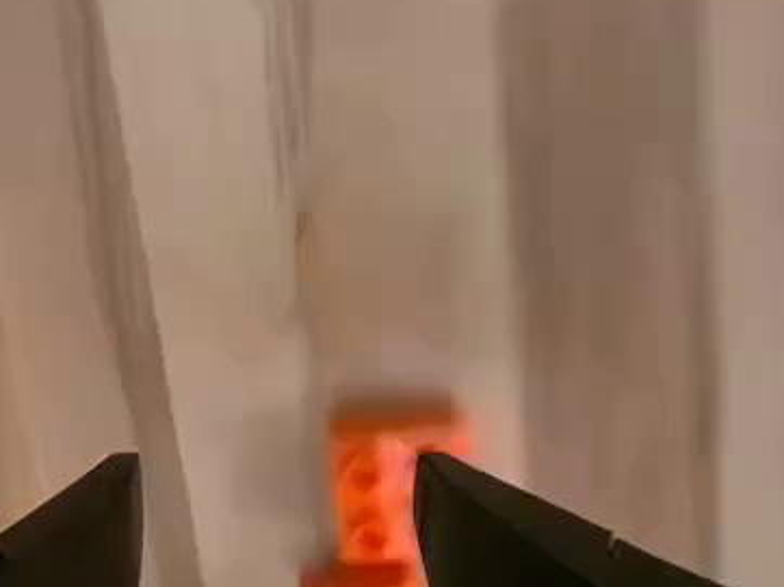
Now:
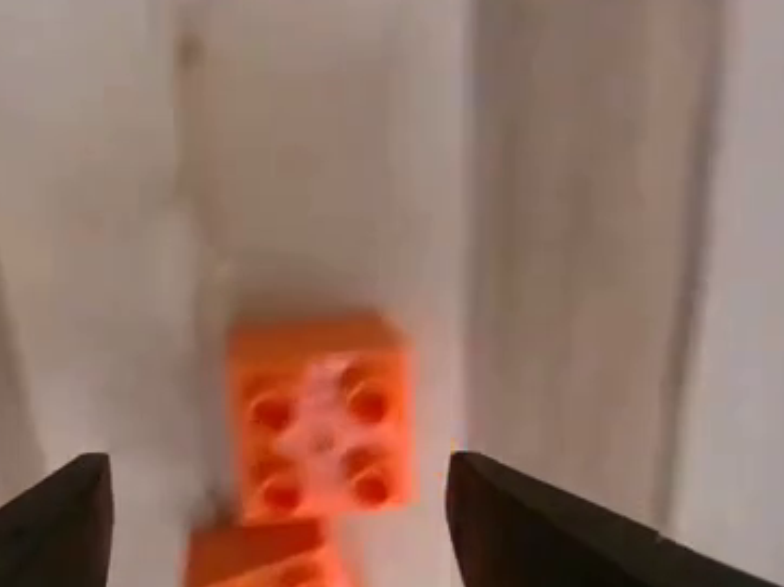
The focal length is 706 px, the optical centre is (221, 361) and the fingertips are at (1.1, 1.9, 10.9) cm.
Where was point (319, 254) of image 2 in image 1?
[401, 360]
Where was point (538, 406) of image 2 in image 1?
[589, 479]
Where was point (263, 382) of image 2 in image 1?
[356, 453]
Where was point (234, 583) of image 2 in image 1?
out of view
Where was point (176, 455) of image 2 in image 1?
[291, 513]
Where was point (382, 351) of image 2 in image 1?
[451, 430]
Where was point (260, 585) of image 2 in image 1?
out of view
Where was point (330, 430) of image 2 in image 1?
[408, 490]
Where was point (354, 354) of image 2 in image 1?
[428, 431]
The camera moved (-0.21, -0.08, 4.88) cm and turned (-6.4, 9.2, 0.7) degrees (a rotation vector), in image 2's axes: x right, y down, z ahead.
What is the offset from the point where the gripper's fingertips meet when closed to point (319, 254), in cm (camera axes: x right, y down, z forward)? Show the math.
Same point in image 1: (401, 360)
Lens distortion: small
Corrected for the turn = (401, 360) rotated by (6.4, -9.2, -0.7) degrees = (284, 280)
Disparity in x = 284 − 319 = -35 px
Pixels from centre = 284 − 221 = 63 px
Depth = (focal length × move right − pixels from centre × move ahead) / disparity = (706 × (-0.21) − 63 × 4.88) / (-35) = (-148.26 − 307.44) / (-35) = -455.7 / (-35) = 13.0 cm
Right of the camera = (x − centre x) × depth / focal length = (319 − 221) × 13.0 / 706 = 1.8 cm
Down from the camera = (y − centre y) × depth / focal length = (254 − 361) × 13.0 / 706 = -2.0 cm
From the fingertips = (right, down, depth) − fingertips = (1.8, -2.0, 13.0) − (1.1, 1.9, 10.9) = (0.7, -3.9, 2.1) cm
Between the fingers? no
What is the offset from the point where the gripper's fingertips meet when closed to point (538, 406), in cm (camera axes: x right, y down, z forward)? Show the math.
Same point in image 1: (589, 479)
Lens distortion: small
Corrected for the turn = (589, 479) rotated by (6.4, -9.2, -0.7) degrees = (452, 390)
Disparity in x = 452 − 538 = -86 px
Pixels from centre = 452 − 221 = 231 px
Depth = (focal length × move right − pixels from centre × move ahead) / disparity = (706 × (-0.21) − 231 × 4.88) / (-86) = (-148.26 − 1127.28) / (-86) = -1275.54 / (-86) = 14.8 cm
Right of the camera = (x − centre x) × depth / focal length = (538 − 221) × 14.8 / 706 = 6.6 cm
Down from the camera = (y − centre y) × depth / focal length = (406 − 361) × 14.8 / 706 = 0.9 cm
From the fingertips = (right, down, depth) − fingertips = (6.6, 0.9, 14.8) − (1.1, 1.9, 10.9) = (5.5, -1.0, 3.9) cm
Between the fingers? no
